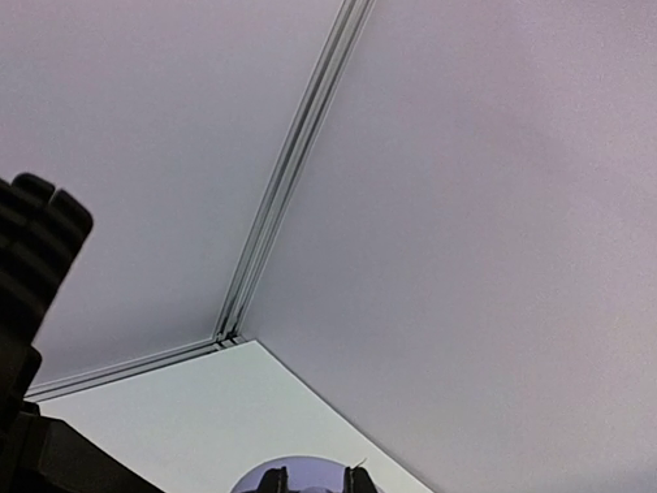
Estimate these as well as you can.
Find which of pixel (x=241, y=148) and pixel (x=627, y=453) lies farther from the camera. Pixel (x=241, y=148)
Which one's nearer, pixel (x=129, y=311) or pixel (x=484, y=4)? Pixel (x=484, y=4)
Measure how far pixel (x=627, y=453) and pixel (x=563, y=299) are from each other. A rough figure will do. Roughly 23 cm
Checking: how far is pixel (x=563, y=299) from my camera right now? A rough figure will do. Roughly 49 cm
Let me know whether pixel (x=617, y=320) is farther from the camera than 20 cm. Yes
